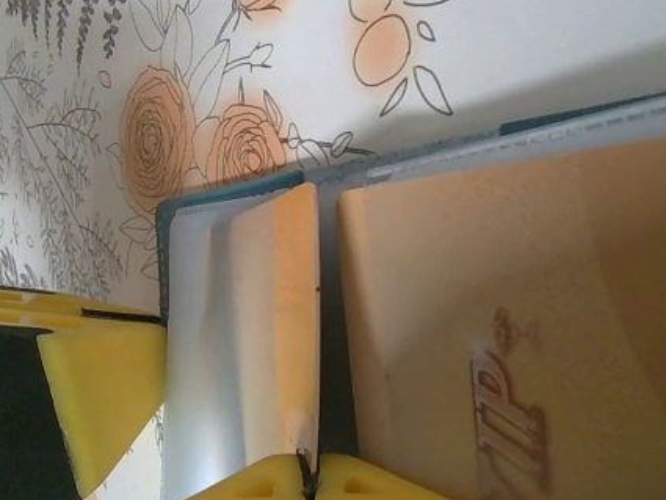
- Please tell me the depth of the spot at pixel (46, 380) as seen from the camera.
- 11.6cm.
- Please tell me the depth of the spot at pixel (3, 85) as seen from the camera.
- 25.0cm.
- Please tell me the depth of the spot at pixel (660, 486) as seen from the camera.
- 6.2cm.
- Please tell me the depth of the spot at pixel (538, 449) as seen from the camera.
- 7.1cm.
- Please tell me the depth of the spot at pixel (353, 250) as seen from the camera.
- 9.3cm.
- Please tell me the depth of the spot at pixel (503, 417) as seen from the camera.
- 7.5cm.
